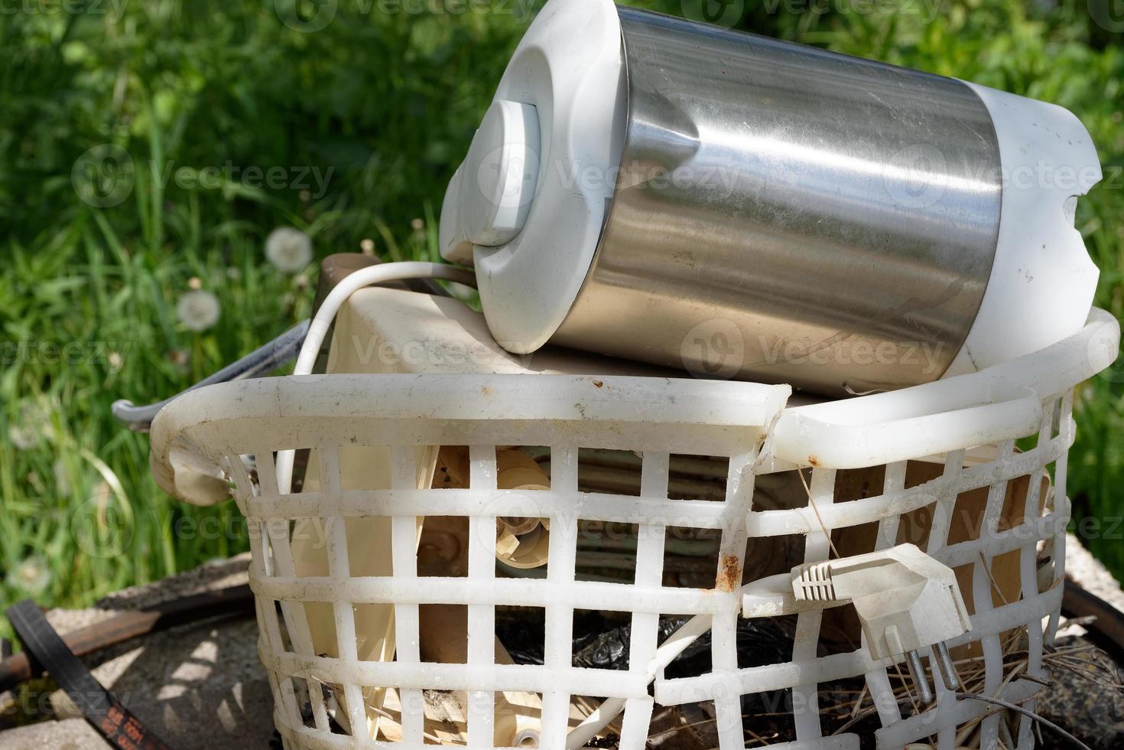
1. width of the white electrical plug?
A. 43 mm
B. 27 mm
A. 43 mm
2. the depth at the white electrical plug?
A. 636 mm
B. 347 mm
A. 636 mm
